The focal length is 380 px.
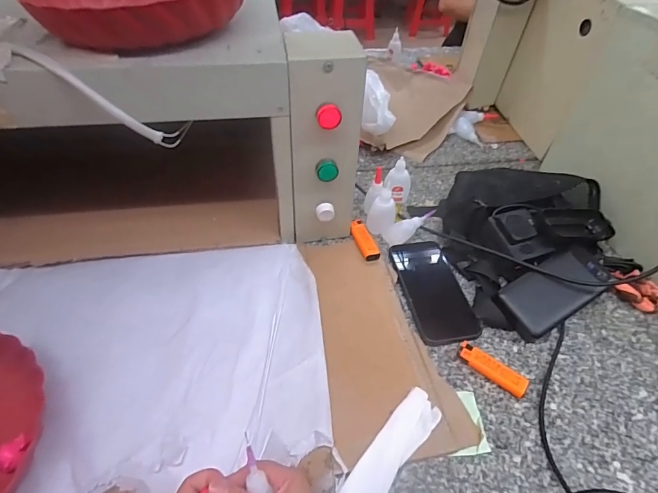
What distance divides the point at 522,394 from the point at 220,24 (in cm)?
52.1

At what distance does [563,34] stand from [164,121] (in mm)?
697

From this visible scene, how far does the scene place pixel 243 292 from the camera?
0.517m

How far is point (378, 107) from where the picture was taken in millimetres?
692

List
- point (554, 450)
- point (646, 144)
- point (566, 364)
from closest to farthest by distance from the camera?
point (554, 450) → point (566, 364) → point (646, 144)

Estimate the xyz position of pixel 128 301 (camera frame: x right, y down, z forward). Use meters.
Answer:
(-0.264, 0.072, 0.504)

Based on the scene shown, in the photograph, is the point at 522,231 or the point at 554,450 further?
the point at 522,231

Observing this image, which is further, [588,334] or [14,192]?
[14,192]

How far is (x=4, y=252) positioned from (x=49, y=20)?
1.178 feet

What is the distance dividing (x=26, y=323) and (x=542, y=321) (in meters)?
0.643

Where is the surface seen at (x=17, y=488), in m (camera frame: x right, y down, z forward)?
(-0.290, 0.224, 0.361)

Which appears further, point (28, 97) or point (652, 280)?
point (652, 280)

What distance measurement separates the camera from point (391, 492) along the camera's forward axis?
0.380 metres

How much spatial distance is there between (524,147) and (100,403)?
84.2cm

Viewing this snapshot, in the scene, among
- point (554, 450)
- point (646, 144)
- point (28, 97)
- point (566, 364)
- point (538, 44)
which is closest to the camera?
point (28, 97)

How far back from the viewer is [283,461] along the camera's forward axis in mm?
384

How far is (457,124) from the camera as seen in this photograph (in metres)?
0.810

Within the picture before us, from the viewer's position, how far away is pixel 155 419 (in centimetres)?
40.4

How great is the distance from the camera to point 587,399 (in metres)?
0.449

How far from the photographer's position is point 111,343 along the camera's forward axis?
460 mm

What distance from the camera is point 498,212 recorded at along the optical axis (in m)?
0.570

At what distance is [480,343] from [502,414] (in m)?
0.084

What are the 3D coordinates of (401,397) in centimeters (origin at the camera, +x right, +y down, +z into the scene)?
(8.0, 16.7, 43.4)
